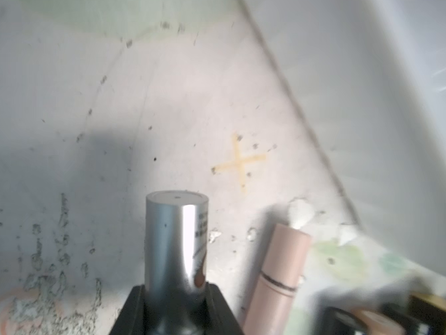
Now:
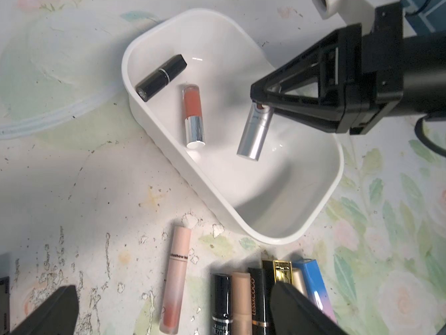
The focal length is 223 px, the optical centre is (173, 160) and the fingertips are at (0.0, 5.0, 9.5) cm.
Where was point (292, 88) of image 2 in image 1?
out of view
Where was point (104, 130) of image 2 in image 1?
out of view
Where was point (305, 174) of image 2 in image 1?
out of view
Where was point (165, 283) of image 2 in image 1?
[244, 315]
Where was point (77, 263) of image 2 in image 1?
[92, 264]
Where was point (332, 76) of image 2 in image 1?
out of view
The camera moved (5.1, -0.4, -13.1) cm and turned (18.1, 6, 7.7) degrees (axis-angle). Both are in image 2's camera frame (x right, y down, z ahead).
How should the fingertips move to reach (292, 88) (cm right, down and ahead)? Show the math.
Match in image 1: out of view, so can't triangulate
Estimated depth ≈ 21.7 cm
Right of the camera ≈ 11.5 cm
Down from the camera ≈ -6.6 cm
From the fingertips = (right, down, depth) - fingertips = (11.5, -6.6, 21.7) - (0.0, 5.0, 9.5) = (11.5, -11.6, 12.2) cm
If I closed now, would that point be between the fingertips? no
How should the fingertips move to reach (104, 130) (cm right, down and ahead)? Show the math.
Match in image 1: out of view, so can't triangulate
Estimated depth ≈ 26.6 cm
Right of the camera ≈ -8.3 cm
Down from the camera ≈ -3.4 cm
From the fingertips = (right, down, depth) - fingertips = (-8.3, -3.4, 26.6) - (0.0, 5.0, 9.5) = (-8.3, -8.4, 17.1) cm
If I closed now, would that point be between the fingertips? no
